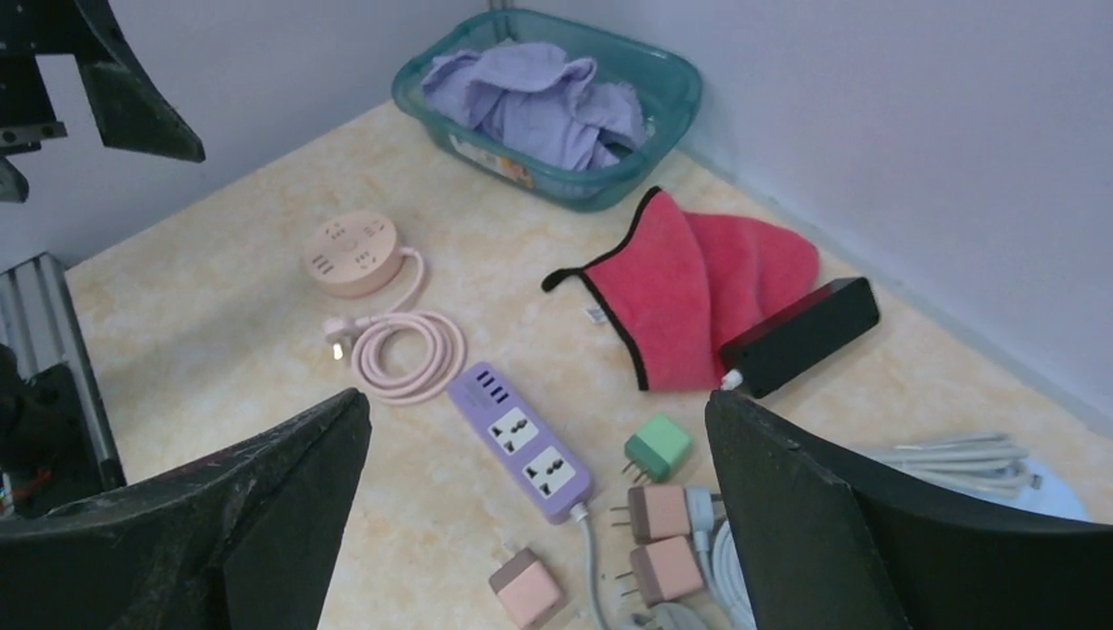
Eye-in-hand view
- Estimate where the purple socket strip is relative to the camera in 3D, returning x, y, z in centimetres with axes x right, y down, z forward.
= (-0.5, 13.0, 47.2)
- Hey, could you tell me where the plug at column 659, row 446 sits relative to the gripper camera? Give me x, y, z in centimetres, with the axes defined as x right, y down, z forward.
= (8.7, 10.8, 48.0)
